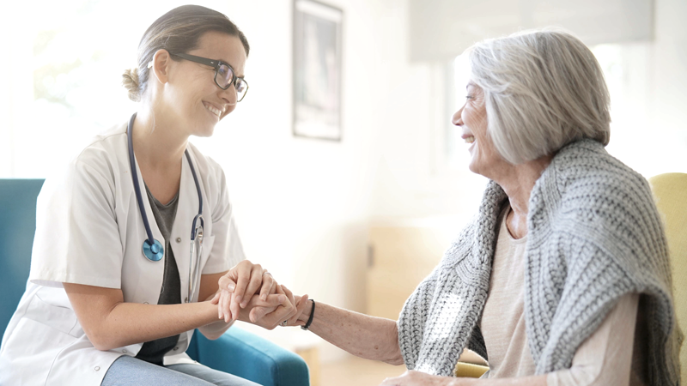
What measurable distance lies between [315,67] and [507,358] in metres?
2.73

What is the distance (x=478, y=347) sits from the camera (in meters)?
1.32

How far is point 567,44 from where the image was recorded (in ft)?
3.63

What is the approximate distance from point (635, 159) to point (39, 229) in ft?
10.9

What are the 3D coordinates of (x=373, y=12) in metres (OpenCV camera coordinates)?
(0.23, -1.37, 4.12)

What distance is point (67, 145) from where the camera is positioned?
2.42m

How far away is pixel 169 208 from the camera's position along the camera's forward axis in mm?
1472

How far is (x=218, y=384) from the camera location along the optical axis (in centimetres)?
140

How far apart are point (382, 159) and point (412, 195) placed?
1.24ft

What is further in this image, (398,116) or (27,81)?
(398,116)

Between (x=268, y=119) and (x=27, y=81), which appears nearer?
(x=27, y=81)

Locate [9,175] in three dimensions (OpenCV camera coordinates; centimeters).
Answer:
(-135, -7, 219)

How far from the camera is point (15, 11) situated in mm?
2193

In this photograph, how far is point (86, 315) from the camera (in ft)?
4.05

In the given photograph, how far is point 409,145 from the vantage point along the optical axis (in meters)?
4.21

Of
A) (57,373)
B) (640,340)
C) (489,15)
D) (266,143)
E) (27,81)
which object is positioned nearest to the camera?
(640,340)

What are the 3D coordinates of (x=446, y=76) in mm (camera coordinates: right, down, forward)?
(789, -887, 4137)

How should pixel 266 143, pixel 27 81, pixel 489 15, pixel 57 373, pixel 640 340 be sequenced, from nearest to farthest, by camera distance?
pixel 640 340
pixel 57 373
pixel 27 81
pixel 266 143
pixel 489 15

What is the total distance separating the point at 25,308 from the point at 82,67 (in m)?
1.47

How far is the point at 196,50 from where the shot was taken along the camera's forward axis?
1.42 m

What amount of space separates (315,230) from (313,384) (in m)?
0.97

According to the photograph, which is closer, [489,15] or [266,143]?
[266,143]

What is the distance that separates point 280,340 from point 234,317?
1.93 m
